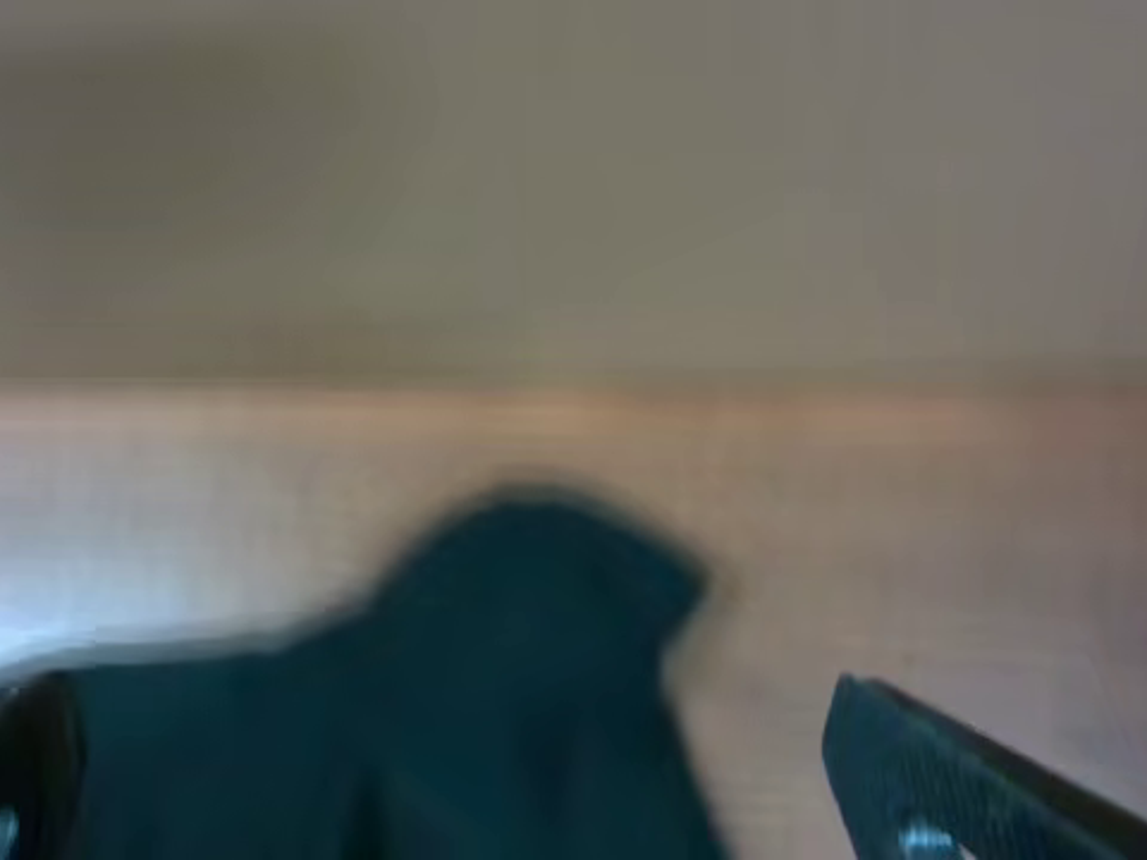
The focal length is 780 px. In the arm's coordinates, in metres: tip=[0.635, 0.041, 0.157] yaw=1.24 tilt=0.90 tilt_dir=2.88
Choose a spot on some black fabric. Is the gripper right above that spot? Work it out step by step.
Black fabric: pixel (455, 729)
Going straight down, the gripper lands at: (516, 775)
Offset right in the image ≈ -0.019 m
Offset up in the image ≈ 0.012 m
Image right, in the arm's axes = (cos(yaw), sin(yaw)) = (cos(1.24), sin(1.24)) = (0.325, 0.946)
Image up, in the arm's axes = (-sin(yaw), cos(yaw)) = (-0.946, 0.325)
Move = offset right × image right + offset up × image up = -0.019 × (0.325, 0.946) + 0.012 × (-0.946, 0.325) = (-0.018, -0.014) m
Goal = tip + move = (0.635, 0.041) + (-0.018, -0.014) = (0.617, 0.027) m
Length of the move = √((-0.018)² + (-0.014)²) = 0.023 m
Lined up (within 0.02 m)? 0.023 ≥ 0.02, so no
